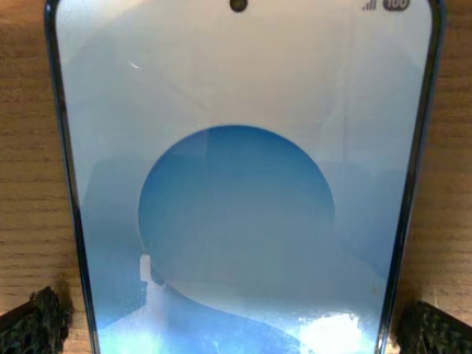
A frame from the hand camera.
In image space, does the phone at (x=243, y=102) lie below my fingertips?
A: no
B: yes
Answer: A
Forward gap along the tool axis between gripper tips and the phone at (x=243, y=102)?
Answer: 0.8 centimeters.
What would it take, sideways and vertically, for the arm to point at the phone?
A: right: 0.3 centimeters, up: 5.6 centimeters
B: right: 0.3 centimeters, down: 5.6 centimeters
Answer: A
